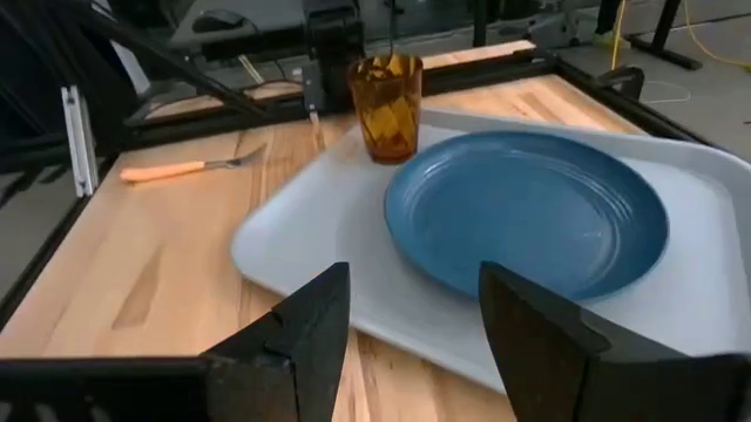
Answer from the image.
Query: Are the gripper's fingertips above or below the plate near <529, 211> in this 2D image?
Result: below
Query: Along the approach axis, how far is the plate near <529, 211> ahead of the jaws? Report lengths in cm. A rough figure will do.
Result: around 26 cm
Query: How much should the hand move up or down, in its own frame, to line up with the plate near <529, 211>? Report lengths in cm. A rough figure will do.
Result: down by 8 cm
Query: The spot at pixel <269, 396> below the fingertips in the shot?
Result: yes
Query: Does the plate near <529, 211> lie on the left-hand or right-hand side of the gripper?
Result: right
